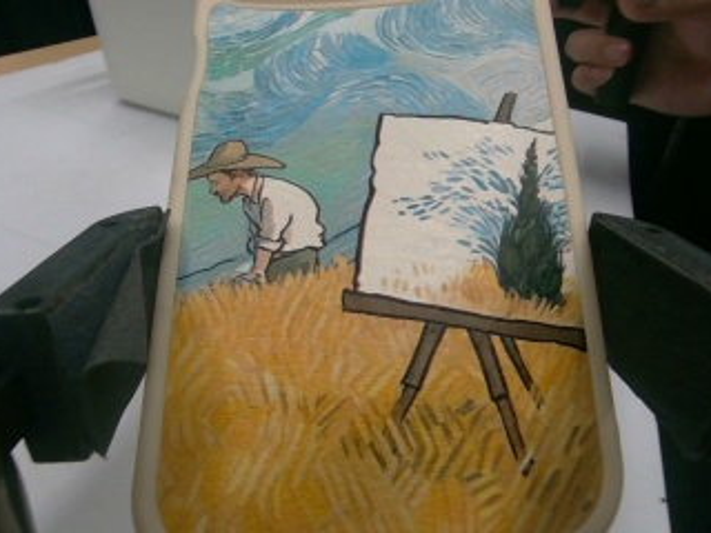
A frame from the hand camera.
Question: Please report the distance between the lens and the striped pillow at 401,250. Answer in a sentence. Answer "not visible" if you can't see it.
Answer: not visible

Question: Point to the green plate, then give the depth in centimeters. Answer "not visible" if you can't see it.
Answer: not visible

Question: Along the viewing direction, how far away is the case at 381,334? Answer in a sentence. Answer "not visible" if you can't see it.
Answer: Its depth is about 8.1 cm.

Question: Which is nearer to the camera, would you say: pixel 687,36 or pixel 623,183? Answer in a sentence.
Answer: Pixel 687,36 is in front.

